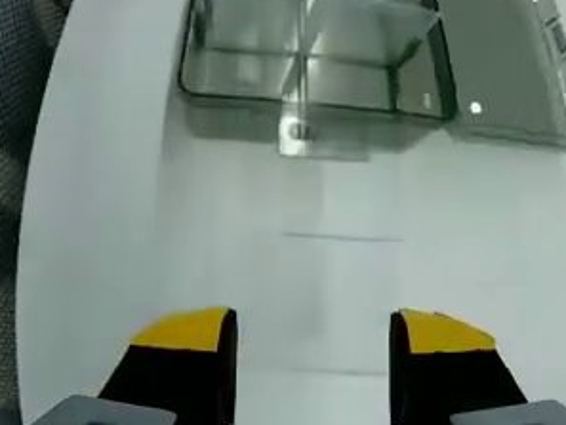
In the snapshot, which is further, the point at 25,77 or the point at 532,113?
the point at 25,77

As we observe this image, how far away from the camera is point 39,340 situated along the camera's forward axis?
0.517 feet

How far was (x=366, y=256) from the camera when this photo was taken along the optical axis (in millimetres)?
189

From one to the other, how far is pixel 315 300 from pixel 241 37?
0.435 feet

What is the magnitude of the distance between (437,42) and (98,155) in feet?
0.560

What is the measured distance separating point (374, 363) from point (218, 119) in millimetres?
138

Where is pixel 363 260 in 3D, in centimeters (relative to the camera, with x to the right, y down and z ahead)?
(3.7, 2.3, 18.8)

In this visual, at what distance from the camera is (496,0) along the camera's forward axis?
20.3cm

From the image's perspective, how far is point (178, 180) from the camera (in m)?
0.181

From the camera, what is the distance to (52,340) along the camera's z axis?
6.26 inches

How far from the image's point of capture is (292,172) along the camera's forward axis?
19.0 cm

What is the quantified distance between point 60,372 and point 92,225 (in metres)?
0.073

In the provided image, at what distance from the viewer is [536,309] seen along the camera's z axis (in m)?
0.197

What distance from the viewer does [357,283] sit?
0.186m

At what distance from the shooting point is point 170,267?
0.174 m

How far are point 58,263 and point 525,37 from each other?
0.289 m

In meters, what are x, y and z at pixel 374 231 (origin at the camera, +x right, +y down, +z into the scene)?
(0.044, 0.010, 0.192)

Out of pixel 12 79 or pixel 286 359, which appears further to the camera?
pixel 12 79

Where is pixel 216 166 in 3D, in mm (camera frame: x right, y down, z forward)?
(-31, -21, 185)

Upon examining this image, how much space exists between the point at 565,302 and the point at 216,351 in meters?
0.216
